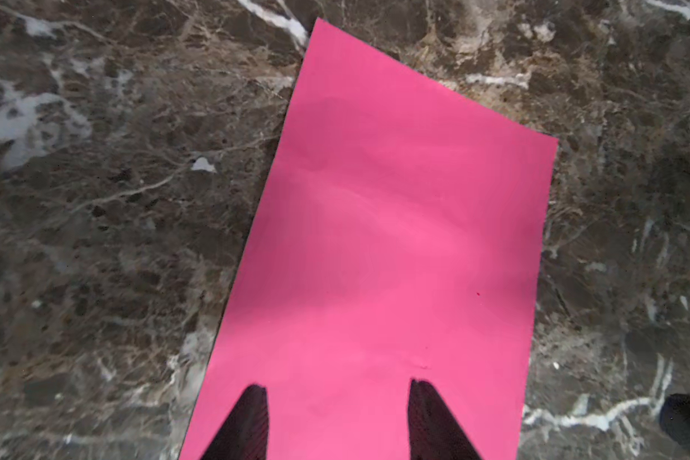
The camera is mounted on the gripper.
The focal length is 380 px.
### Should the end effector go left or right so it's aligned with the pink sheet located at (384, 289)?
right

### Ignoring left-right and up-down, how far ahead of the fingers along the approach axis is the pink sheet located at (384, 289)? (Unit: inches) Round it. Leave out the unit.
3

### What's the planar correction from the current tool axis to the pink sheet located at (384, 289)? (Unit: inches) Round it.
right 1, then down 1

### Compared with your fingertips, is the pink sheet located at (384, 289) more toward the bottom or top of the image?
top

